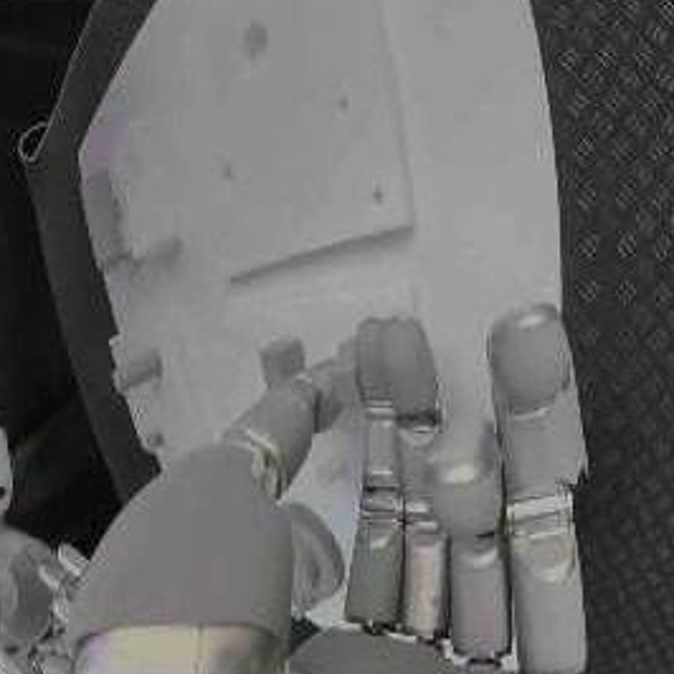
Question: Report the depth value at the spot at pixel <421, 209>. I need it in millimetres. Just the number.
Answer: 125

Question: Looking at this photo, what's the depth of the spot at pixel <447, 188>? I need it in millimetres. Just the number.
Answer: 118

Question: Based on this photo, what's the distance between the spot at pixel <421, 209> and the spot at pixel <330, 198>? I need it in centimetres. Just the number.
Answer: 3.6

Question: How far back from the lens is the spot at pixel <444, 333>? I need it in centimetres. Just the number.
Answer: 13.0

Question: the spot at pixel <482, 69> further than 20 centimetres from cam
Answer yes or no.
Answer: no

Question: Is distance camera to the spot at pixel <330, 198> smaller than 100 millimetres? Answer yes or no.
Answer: no

